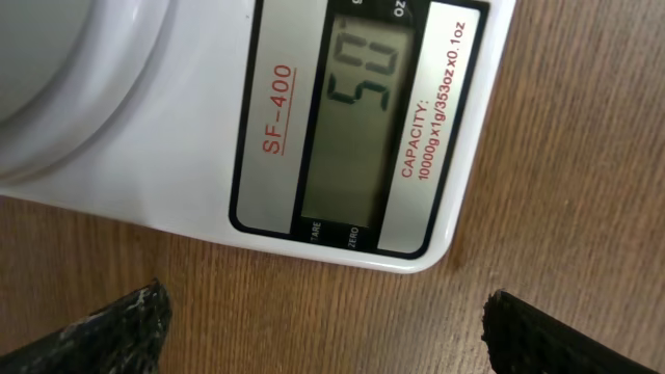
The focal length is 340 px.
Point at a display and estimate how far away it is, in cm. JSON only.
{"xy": [370, 43], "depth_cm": 8.3}
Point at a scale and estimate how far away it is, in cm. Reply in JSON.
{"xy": [285, 143], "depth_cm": 8.8}
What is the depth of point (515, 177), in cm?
10.2
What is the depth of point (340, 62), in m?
0.084
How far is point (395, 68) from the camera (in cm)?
8.5
